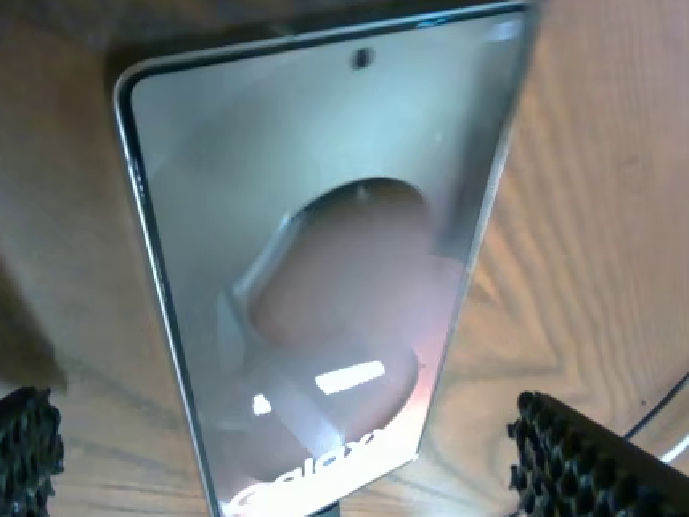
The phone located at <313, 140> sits 0.05 metres from the gripper's fingertips.
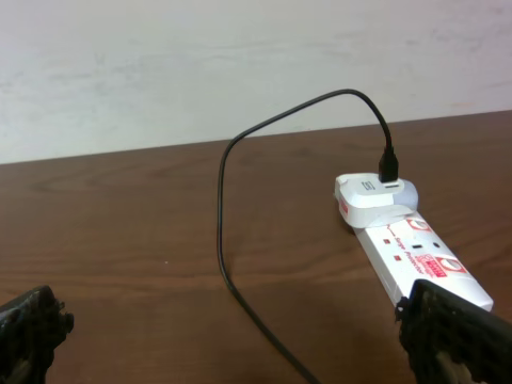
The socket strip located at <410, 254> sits 0.26 metres from the gripper's fingertips.
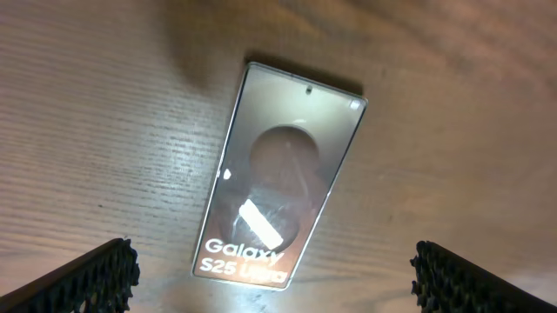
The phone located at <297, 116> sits 0.10 metres from the gripper's fingertips.
